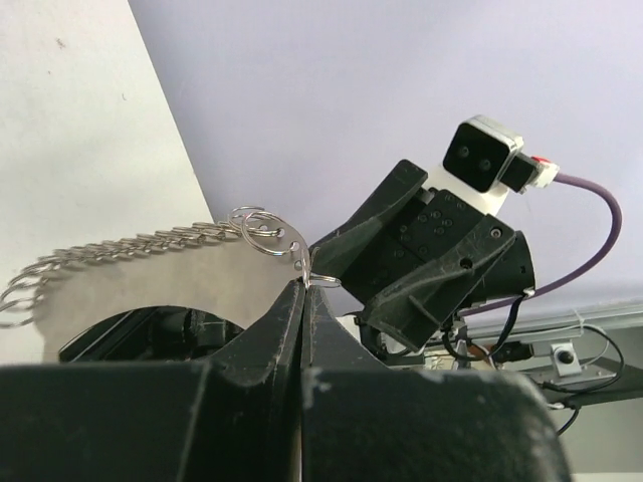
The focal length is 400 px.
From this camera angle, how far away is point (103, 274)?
0.665 feet

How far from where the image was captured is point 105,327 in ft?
1.55

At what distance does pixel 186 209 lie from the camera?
0.66 m

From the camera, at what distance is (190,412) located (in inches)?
1.29

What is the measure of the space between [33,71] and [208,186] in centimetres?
35.2

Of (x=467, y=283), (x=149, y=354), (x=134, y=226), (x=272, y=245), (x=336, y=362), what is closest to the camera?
(x=336, y=362)

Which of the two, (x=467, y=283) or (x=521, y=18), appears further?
(x=521, y=18)

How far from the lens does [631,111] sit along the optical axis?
0.60 m

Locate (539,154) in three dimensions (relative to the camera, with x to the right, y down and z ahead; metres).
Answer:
(0.363, -0.151, 0.647)

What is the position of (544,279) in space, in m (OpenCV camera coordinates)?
(0.421, 0.064, 0.735)

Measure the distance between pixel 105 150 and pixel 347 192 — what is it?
0.39 metres

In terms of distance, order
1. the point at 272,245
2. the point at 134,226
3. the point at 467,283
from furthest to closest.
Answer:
the point at 134,226, the point at 467,283, the point at 272,245

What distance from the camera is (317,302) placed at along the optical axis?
0.12 meters

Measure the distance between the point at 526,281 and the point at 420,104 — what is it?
422 millimetres

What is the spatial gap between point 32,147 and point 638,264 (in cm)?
91.9

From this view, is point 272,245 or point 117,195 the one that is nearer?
point 272,245

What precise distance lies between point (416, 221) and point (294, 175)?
49.0 centimetres

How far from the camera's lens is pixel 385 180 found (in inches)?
10.65

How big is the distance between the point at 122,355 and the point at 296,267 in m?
0.39

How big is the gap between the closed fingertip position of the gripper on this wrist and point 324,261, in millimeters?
75

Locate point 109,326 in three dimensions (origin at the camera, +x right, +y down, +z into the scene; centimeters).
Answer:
(-25.7, 9.9, 47.8)

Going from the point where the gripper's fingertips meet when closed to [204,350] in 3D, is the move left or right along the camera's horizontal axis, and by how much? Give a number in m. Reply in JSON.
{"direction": "left", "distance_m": 0.138}

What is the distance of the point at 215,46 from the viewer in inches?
26.22

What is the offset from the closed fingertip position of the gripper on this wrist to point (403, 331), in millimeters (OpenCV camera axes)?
(57, 37, 96)

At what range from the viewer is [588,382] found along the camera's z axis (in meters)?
0.65

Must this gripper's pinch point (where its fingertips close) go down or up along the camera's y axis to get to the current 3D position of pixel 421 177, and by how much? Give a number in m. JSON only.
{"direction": "up", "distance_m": 0.064}

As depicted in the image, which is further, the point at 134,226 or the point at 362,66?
the point at 362,66
